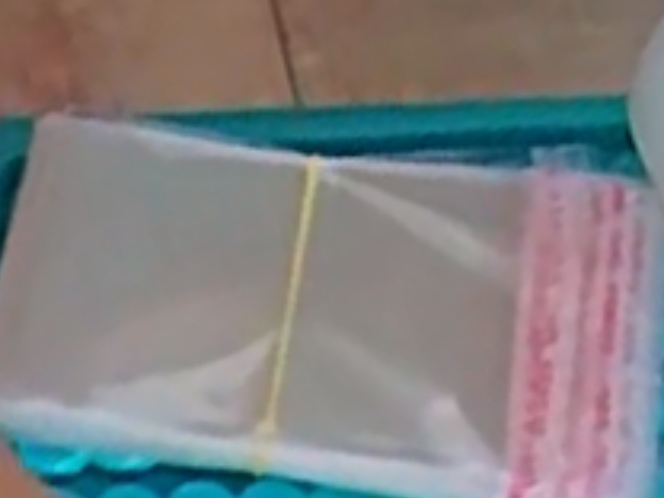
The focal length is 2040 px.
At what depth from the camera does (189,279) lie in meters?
0.335

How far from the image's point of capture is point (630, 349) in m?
0.326

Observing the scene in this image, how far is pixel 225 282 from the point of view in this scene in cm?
33.3

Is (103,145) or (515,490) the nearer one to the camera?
(515,490)

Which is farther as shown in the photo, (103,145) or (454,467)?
(103,145)

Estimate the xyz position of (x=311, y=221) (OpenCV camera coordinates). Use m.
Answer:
(-0.003, -0.004, 0.340)

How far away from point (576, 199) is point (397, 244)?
0.030 m

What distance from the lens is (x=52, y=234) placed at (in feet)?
1.117

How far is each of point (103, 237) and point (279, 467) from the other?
0.052 m

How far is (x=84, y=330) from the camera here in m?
0.331

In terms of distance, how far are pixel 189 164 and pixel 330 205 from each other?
0.026 m

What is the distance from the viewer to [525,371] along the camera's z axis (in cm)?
32.1

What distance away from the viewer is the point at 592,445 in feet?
1.034

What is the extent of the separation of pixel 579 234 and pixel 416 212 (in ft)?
0.088

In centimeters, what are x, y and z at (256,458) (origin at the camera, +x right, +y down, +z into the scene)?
(-1.2, 3.3, 31.7)

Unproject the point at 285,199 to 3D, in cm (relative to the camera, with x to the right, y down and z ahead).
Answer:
(-0.8, -0.8, 34.1)

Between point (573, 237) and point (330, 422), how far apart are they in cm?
5.2

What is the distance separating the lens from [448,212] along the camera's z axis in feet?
1.113

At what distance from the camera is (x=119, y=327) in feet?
1.087
